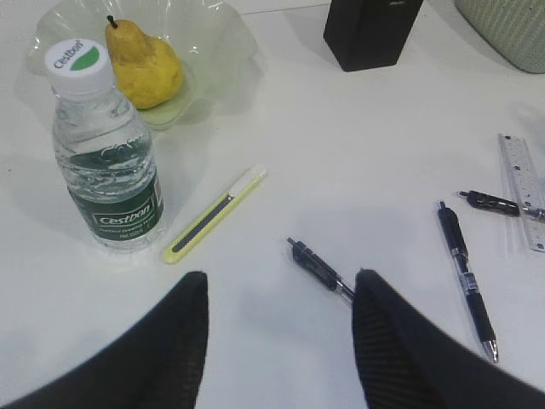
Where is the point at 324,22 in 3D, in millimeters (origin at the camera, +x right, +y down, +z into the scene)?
(68, -226, 567)

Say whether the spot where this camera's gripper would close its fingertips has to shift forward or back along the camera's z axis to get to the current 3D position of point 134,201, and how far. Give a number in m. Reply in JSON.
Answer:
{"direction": "forward", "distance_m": 0.174}

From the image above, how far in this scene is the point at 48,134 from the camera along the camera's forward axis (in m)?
0.41

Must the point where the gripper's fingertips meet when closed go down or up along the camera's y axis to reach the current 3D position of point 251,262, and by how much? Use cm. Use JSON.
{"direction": "down", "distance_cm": 2.9}

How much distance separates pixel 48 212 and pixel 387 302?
349mm

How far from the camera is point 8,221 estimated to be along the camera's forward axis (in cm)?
35.7

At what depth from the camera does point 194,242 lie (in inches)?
14.23

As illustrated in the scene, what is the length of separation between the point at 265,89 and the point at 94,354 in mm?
318

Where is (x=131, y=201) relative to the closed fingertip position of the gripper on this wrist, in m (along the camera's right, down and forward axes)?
(-0.101, -0.024, 0.172)

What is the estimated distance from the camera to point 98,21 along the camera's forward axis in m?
0.46

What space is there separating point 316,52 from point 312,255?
0.29 meters

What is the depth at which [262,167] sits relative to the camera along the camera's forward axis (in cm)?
41.6

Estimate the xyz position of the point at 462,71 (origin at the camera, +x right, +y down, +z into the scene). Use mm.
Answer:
(241, -152, 539)

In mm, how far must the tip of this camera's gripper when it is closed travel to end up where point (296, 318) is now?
227

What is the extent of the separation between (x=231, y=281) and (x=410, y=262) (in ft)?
0.52

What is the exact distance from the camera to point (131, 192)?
11.26 inches

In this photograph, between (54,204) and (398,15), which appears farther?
(398,15)

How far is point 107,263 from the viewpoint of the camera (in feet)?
1.13

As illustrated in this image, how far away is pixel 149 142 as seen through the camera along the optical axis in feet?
0.92

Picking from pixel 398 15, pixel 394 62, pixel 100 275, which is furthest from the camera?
pixel 394 62

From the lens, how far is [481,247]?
0.39 meters

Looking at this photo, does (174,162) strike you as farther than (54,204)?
Yes

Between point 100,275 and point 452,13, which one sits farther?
point 452,13

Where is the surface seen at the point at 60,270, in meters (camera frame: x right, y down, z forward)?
(-0.170, 0.064, 0.338)

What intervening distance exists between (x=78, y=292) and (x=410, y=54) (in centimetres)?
46.9

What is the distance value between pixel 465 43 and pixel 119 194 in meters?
0.51

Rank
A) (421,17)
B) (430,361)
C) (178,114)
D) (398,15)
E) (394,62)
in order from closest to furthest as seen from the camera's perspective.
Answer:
1. (430,361)
2. (178,114)
3. (398,15)
4. (394,62)
5. (421,17)
